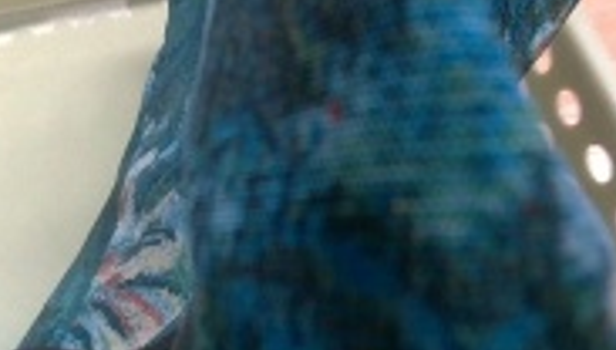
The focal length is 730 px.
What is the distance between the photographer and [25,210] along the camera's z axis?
0.224 m

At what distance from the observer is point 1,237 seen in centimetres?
22.0

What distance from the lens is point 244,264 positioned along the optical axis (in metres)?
0.064

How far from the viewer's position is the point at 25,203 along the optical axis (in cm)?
22.5

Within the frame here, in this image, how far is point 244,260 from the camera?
6.4cm

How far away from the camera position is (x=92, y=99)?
0.242m

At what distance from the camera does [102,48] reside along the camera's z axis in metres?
0.250

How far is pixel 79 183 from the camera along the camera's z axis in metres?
0.229
